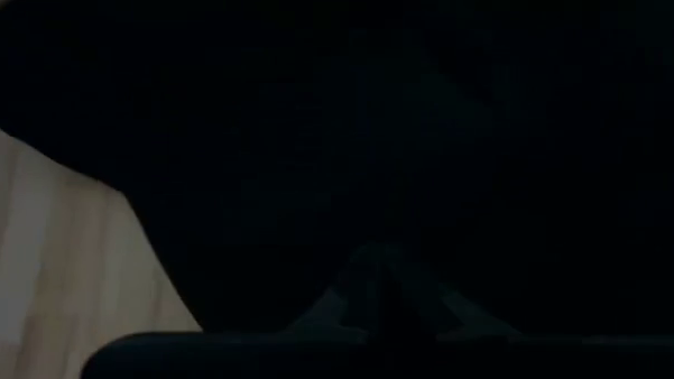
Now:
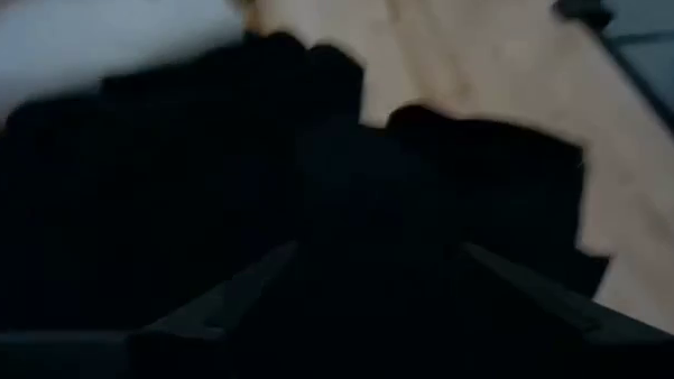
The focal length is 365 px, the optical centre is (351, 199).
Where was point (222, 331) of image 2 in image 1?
on the gripper
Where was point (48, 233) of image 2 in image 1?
[211, 47]
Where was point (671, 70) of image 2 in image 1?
out of view
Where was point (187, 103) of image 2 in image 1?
out of view
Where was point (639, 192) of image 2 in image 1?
out of view
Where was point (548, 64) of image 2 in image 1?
out of view
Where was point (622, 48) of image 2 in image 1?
out of view
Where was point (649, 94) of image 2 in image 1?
out of view
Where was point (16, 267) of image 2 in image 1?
[183, 79]
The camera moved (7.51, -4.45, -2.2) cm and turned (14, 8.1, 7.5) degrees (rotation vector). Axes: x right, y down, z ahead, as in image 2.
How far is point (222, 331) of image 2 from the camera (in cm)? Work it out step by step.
Same point in image 1: it moves with the camera, so can't triangulate
Depth by eye ≈ 5.7 cm
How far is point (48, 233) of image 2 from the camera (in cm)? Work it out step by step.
Same point in image 1: (211, 47)
Lens distortion: small
Corrected for the turn = (211, 47) rotated by (-14, -8.1, -7.5) degrees = (146, 159)
Disparity in x = 146 − 48 = 98 px
Pixels from centre = 146 − 351 = -205 px
Depth = (focal length × move right − pixels from centre × move ahead) / disparity = (365 × 7.51 − (-205) × (-2.2)) / 98 = (2741.15 − 451) / 98 = 2290.15 / 98 = 23.4 cm
